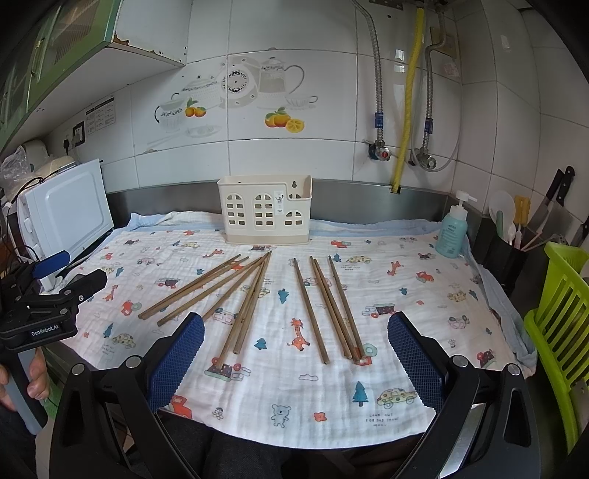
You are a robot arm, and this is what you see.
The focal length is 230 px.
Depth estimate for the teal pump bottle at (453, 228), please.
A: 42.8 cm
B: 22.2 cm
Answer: A: 42.8 cm
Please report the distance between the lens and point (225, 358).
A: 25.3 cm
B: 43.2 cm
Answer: A: 25.3 cm
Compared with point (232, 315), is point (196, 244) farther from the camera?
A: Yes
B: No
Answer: A: Yes
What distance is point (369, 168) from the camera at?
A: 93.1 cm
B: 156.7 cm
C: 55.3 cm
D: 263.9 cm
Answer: C: 55.3 cm
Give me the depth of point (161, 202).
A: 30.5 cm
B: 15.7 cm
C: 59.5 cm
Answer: C: 59.5 cm
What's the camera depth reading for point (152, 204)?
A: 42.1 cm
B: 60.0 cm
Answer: B: 60.0 cm
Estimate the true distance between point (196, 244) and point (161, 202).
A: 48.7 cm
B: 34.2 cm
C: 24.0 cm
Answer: C: 24.0 cm
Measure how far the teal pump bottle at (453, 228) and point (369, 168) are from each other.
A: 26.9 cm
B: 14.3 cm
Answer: A: 26.9 cm
